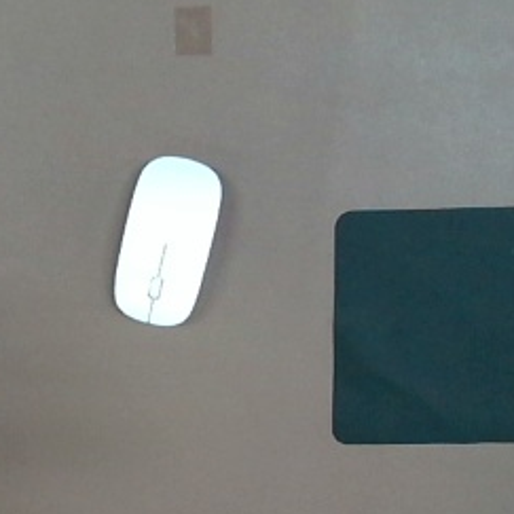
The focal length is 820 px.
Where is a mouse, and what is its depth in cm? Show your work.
Pixel: (176, 197)
Edge pixels: (146, 321), (187, 159)
Size in the image = √((187 - 146)² + (321 - 159)²) = 167 px
Real size ≈ 11.2 cm
Depth = focal length × real size / size in the image = 820 × 11.2 / 167 = 55.0 cm
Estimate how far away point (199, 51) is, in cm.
53.3
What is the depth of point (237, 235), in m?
0.557
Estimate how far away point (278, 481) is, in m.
0.593
